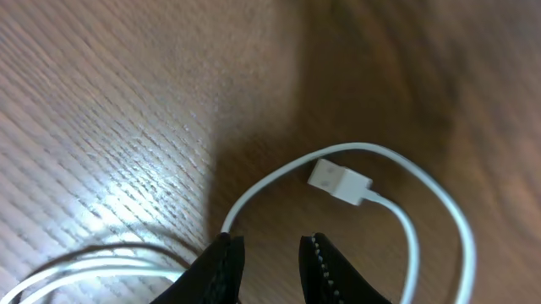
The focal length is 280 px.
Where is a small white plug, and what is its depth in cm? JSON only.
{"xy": [335, 178], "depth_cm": 12.2}
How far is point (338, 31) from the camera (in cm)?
11.7
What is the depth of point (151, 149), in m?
0.111
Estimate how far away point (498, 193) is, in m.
0.138
